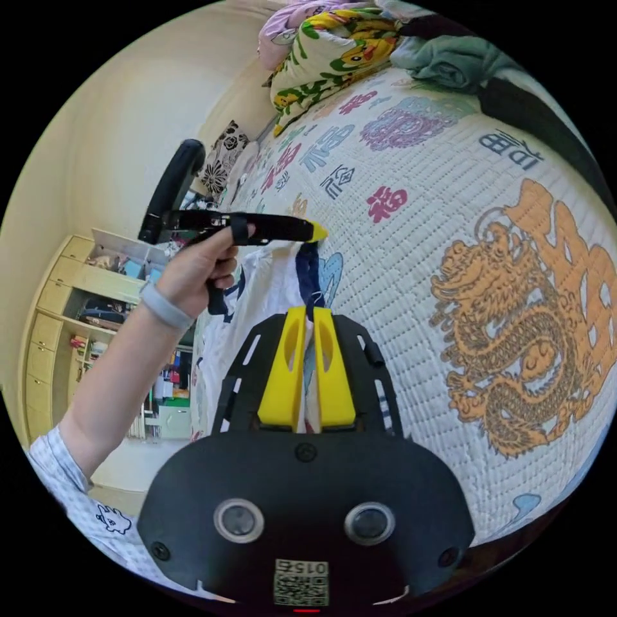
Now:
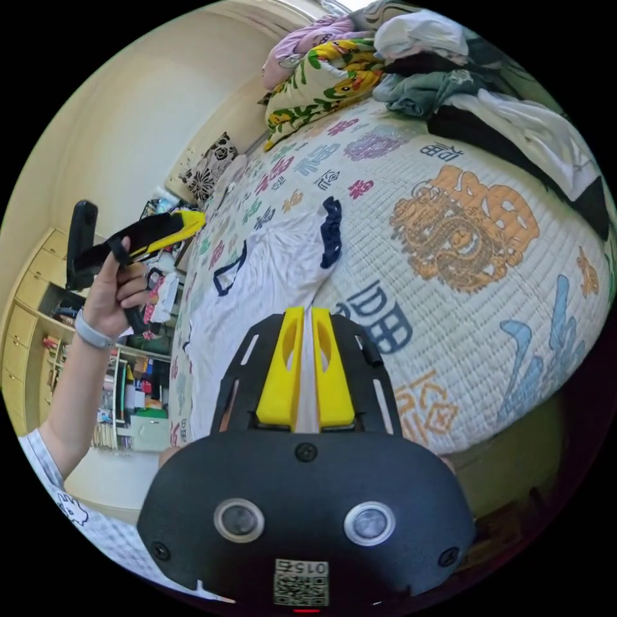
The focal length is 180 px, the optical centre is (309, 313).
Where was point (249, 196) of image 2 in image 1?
[256, 194]
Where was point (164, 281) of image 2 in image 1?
hidden
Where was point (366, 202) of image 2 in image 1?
[395, 235]
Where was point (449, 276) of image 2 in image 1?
[496, 427]
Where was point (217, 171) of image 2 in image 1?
[229, 162]
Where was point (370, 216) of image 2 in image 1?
[399, 266]
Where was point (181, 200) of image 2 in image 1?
[196, 194]
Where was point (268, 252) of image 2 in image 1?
[266, 286]
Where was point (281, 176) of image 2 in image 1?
[286, 170]
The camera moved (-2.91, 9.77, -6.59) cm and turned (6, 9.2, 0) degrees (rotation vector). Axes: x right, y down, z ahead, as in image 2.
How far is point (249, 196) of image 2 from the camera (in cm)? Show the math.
In image 1: (256, 194)
Lens distortion: too large to triangulate
Estimated depth ≈ 54.7 cm
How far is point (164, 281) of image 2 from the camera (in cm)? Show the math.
In image 1: hidden, so can't triangulate
Estimated depth ≈ 112.8 cm
